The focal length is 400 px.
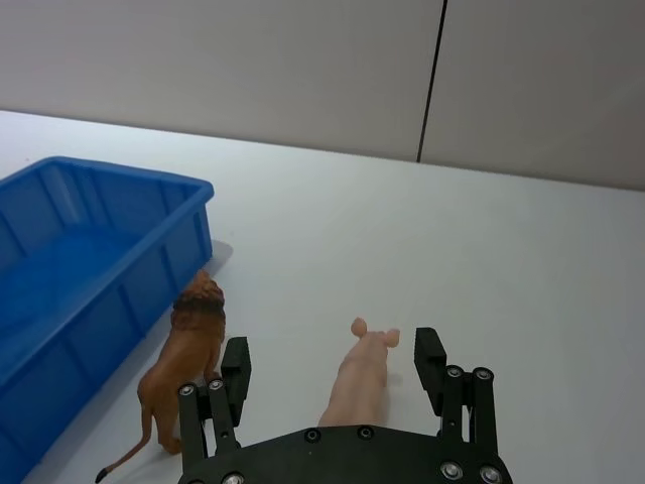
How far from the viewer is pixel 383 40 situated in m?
0.467

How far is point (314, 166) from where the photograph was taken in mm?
524

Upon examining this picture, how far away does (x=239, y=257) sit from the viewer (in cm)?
37.5

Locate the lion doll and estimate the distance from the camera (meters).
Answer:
[187,350], 0.228 meters

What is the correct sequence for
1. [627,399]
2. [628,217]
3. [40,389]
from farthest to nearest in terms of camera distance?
[628,217], [627,399], [40,389]

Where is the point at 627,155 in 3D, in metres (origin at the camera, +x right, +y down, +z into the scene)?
(0.360, -0.102, 0.462)

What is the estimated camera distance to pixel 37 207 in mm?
363

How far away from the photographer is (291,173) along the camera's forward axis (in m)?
0.508

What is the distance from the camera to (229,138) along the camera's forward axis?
0.601m

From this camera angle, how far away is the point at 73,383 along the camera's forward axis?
23.3 centimetres

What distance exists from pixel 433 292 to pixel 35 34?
0.670 meters

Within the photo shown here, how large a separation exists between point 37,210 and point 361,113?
38.2 cm

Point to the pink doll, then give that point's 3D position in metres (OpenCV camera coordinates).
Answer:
(361,381), at (0.023, 0.079, 0.225)

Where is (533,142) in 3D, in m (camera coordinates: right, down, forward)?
(0.261, -0.123, 0.484)

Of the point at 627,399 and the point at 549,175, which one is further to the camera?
the point at 549,175

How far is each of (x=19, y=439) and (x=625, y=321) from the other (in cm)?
41.9

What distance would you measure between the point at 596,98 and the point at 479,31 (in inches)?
5.93

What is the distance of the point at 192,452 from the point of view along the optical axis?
12.6cm

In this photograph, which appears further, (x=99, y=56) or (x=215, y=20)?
(x=99, y=56)
